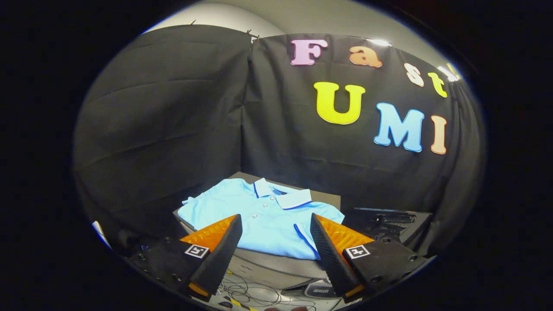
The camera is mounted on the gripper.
[request] The shirt at column 263, row 216 from point column 205, row 74, distance? Roughly is fine.
[reply] 82 centimetres
[request] Which of point column 311, row 209 and the shirt at column 263, row 216 is the camera farther from?
[reply] point column 311, row 209
[request] I'm trying to tell which is farther from the camera, point column 351, row 71 or point column 281, row 211.
[reply] point column 351, row 71
[request] How far is it from point column 189, row 168 over to point column 306, row 163? Roughly is fine.
[reply] 71 centimetres
[request] When you look at this photo, can you tell me which of the two, point column 306, row 163 or point column 207, row 194, is positioned farther away from the camera that took it?
[reply] point column 306, row 163
[request] What distance is point column 189, row 168 from the camera at? Roughly is fine.
[reply] 66 centimetres
[request] From the camera, how far is point column 205, row 74? Roughly is fine.
[reply] 54 centimetres
[request] How long would a straight line from point column 207, row 194 to point column 351, row 71 be? Roughly is fine.
[reply] 100 centimetres
